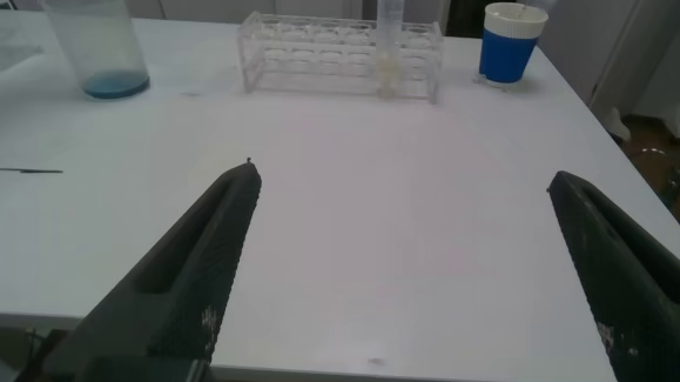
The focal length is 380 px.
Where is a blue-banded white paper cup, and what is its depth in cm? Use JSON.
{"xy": [514, 21], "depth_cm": 45.3}
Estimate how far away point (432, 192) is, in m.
0.347
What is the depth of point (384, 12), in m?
0.434
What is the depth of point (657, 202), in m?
0.347
